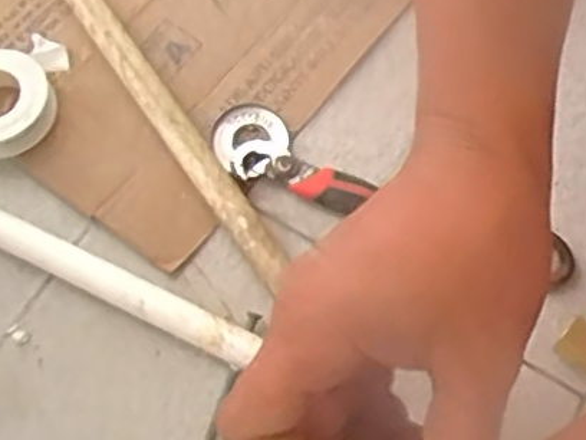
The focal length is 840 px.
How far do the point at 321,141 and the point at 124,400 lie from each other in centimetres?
19.0

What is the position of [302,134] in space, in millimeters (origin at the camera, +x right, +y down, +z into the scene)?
(6, -54, 528)

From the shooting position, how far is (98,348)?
49.3cm

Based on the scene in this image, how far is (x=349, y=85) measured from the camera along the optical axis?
537mm

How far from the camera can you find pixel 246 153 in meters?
0.513

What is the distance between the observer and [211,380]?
0.478 meters

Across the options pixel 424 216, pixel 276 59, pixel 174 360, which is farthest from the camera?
pixel 276 59

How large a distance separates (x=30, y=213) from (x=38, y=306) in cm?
5.7

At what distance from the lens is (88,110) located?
53.7 cm

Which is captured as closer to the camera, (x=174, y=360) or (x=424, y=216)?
(x=424, y=216)

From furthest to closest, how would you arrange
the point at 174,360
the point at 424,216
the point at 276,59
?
the point at 276,59
the point at 174,360
the point at 424,216

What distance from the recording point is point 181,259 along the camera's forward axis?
505 millimetres

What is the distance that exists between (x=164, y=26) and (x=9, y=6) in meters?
0.106

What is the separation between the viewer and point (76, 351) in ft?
1.622

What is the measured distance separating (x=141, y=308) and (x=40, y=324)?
0.066m

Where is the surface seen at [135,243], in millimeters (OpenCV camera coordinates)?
(-92, 14, 509)

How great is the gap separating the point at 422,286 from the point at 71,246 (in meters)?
0.301

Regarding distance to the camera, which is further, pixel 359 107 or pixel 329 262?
pixel 359 107

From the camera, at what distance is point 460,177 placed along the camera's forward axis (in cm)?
26.7

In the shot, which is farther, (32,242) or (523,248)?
(32,242)

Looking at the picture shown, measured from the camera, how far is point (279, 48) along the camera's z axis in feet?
1.797

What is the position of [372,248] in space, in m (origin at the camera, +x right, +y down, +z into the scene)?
(0.025, 0.009, 0.263)
